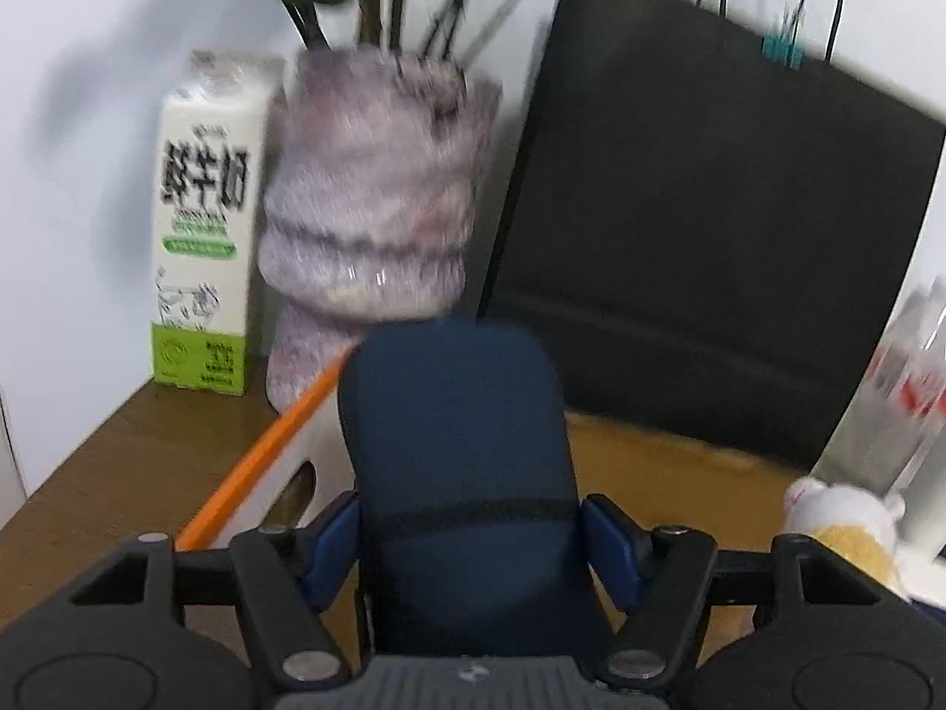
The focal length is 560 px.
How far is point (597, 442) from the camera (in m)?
0.326
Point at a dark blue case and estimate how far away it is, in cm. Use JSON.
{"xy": [458, 464], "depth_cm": 13.3}
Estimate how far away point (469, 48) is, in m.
0.352
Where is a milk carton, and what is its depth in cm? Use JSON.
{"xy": [206, 256], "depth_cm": 32.5}
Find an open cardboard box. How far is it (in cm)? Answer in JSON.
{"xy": [667, 464], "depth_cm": 32.4}
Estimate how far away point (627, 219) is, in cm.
29.5
